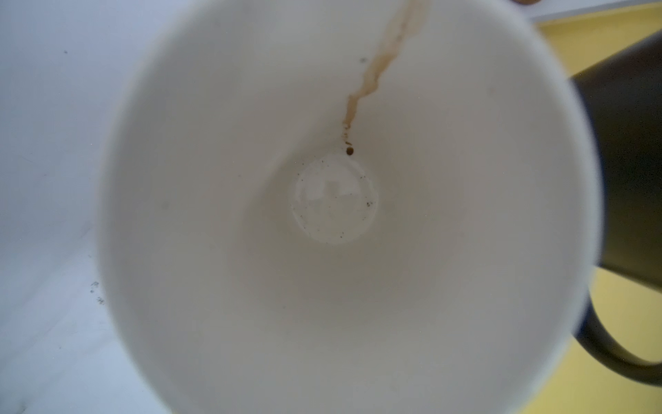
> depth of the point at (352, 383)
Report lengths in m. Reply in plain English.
The distance from the camera to the point at (352, 383) is 0.064 m.
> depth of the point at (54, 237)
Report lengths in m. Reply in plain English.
The distance from the camera to the point at (54, 237) is 0.156 m.
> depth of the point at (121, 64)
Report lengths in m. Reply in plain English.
The distance from the camera to the point at (121, 64) is 0.149 m.
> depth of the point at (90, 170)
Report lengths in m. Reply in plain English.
The distance from the camera to the point at (90, 170) is 0.153 m.
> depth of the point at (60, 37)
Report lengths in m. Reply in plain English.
The distance from the camera to the point at (60, 37) is 0.147 m.
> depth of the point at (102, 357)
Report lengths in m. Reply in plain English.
The distance from the camera to the point at (102, 357) is 0.163 m.
